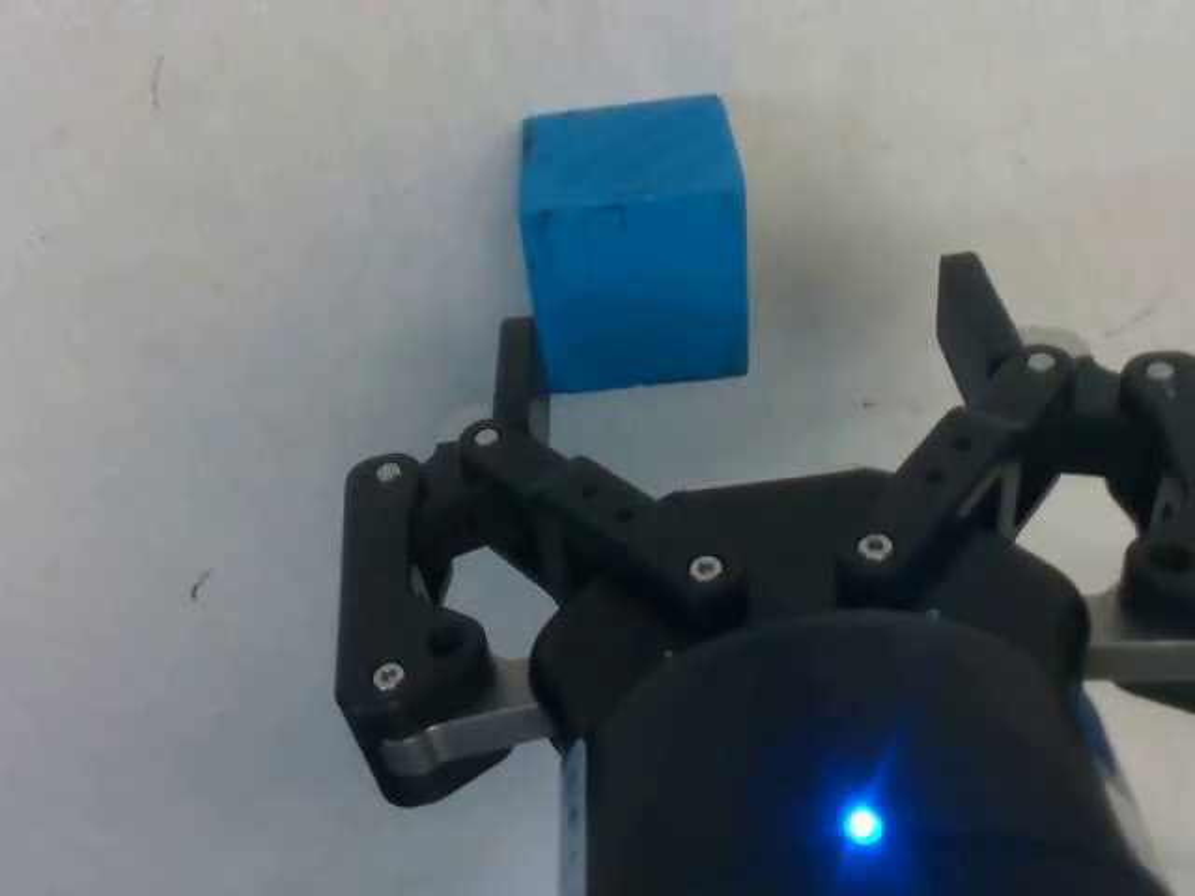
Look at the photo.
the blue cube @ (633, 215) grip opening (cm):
5
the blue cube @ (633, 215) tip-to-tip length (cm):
7
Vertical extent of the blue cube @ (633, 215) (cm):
5
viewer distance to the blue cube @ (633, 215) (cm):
24
